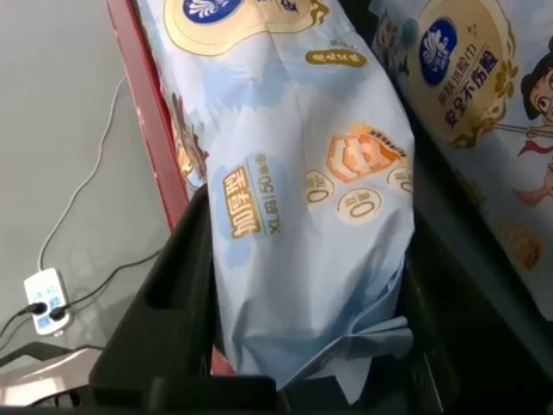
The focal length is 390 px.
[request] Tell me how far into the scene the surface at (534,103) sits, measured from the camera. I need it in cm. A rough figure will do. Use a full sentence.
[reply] Seen from the camera, the surface at (534,103) lies at a depth of 16 cm.
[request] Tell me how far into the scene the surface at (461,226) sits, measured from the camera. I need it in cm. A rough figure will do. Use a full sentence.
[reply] Seen from the camera, the surface at (461,226) lies at a depth of 21 cm.
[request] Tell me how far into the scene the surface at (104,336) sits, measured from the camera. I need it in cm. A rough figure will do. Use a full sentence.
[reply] Seen from the camera, the surface at (104,336) lies at a depth of 104 cm.
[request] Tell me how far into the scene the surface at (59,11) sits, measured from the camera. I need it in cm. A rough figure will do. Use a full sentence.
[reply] Seen from the camera, the surface at (59,11) lies at a depth of 149 cm.
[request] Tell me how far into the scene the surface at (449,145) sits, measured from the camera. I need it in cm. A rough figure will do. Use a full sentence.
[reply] Seen from the camera, the surface at (449,145) lies at a depth of 21 cm.
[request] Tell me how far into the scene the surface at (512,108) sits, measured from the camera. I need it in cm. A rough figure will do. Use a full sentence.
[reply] Seen from the camera, the surface at (512,108) lies at a depth of 17 cm.
